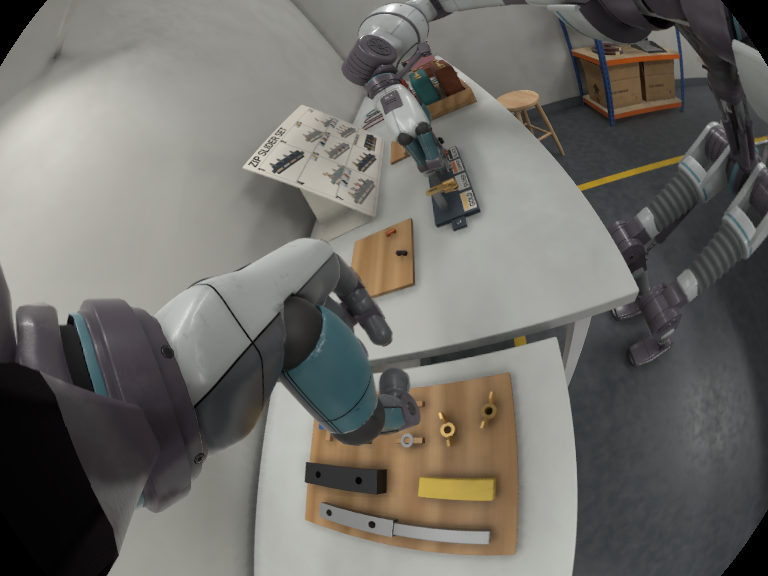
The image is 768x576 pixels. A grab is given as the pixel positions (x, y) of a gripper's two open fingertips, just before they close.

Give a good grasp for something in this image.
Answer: [[409, 424], [413, 455]]

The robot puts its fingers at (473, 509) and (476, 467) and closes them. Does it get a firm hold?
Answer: Yes

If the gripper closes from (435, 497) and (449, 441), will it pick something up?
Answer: No

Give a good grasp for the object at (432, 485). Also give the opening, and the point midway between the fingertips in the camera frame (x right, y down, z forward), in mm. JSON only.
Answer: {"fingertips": [[456, 506], [459, 467]], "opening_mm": 44, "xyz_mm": [75, 201, 210]}

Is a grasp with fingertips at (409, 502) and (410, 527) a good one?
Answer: No

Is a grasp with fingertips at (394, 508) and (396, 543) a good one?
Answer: Yes

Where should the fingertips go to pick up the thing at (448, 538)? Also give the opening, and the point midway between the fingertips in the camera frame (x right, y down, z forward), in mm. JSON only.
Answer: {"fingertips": [[394, 543], [396, 509]], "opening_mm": 45, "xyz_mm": [12, 264, 213]}

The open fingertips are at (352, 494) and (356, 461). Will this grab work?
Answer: Yes

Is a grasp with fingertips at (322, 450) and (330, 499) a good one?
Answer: Yes

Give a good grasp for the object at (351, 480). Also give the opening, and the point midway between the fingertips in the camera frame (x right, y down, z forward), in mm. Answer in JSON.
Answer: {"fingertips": [[345, 495], [347, 458]], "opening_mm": 51, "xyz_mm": [-47, 238, 275]}

